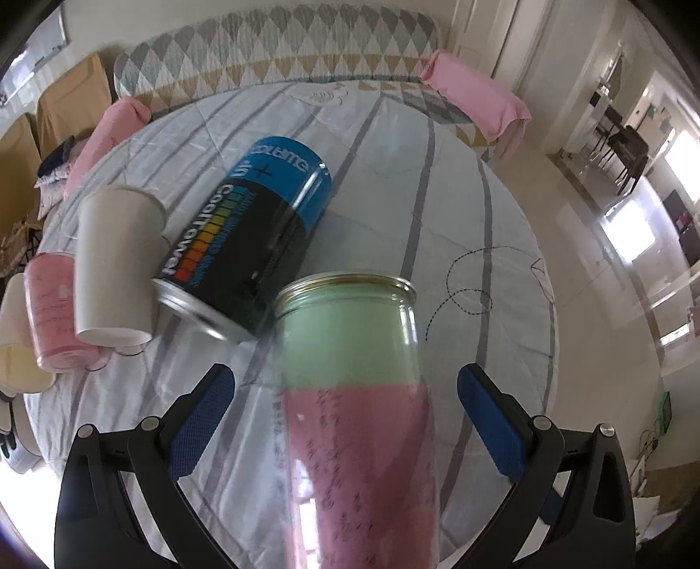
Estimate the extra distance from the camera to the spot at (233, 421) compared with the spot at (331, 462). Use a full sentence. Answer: The front-to-back separation from the spot at (331, 462) back to the spot at (233, 421) is 5.0 cm.
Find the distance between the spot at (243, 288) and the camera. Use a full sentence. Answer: The spot at (243, 288) is at a depth of 11.1 cm.
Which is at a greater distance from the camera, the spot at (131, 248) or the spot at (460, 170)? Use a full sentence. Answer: In terms of distance to the camera, between the spot at (131, 248) and the spot at (460, 170) the larger belongs to the spot at (460, 170).
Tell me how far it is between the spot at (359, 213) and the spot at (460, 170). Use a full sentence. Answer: The Euclidean distance from the spot at (359, 213) to the spot at (460, 170) measures 12.2 cm.
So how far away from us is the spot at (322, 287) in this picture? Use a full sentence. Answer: The depth of the spot at (322, 287) is 10.3 cm.
